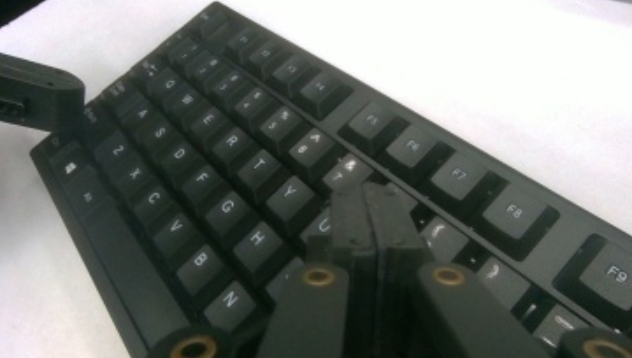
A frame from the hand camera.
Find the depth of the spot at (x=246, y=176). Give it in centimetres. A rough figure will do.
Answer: 14
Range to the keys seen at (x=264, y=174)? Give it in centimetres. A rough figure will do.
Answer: 14
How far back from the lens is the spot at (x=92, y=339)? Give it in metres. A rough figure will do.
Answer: 0.15
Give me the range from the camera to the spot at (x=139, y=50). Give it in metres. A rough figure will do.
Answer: 0.25
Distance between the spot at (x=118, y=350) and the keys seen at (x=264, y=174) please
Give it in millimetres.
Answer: 86
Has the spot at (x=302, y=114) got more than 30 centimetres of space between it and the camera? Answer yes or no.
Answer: no
